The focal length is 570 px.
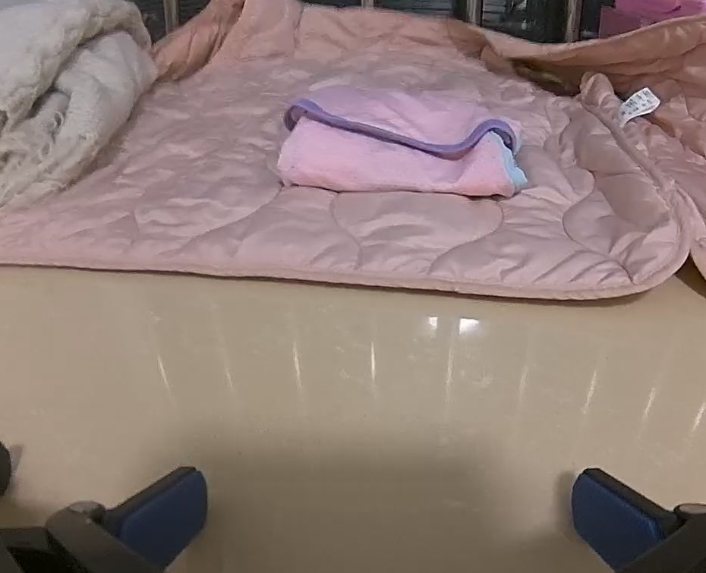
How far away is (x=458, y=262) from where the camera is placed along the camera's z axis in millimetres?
254

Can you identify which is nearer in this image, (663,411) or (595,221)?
(663,411)

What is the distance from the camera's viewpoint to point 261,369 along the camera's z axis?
0.21m

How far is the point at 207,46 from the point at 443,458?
636 mm

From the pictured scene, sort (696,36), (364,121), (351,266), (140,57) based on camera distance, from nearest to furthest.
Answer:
(351,266), (364,121), (696,36), (140,57)

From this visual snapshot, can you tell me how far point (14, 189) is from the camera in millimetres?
330

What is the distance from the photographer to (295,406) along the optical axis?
0.19 meters

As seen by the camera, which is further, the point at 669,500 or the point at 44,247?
the point at 44,247

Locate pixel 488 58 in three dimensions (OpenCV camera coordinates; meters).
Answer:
(0.151, -0.266, 0.606)

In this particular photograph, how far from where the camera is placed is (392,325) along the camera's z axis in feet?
0.75

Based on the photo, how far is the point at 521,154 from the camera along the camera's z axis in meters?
0.37

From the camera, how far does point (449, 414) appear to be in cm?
18.8

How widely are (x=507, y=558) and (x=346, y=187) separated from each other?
228mm

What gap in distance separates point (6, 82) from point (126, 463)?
33.1 centimetres

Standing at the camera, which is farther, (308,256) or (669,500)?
(308,256)

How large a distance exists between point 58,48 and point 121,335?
0.30 metres

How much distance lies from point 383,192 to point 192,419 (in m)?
0.18

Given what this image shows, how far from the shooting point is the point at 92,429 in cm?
18.5

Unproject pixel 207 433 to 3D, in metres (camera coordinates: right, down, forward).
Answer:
(-0.050, 0.049, 0.183)

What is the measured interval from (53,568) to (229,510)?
0.278ft

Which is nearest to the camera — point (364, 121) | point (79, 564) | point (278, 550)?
point (79, 564)

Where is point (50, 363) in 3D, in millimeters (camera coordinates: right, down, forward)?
(-130, 30, 216)

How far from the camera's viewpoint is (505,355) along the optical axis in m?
0.21
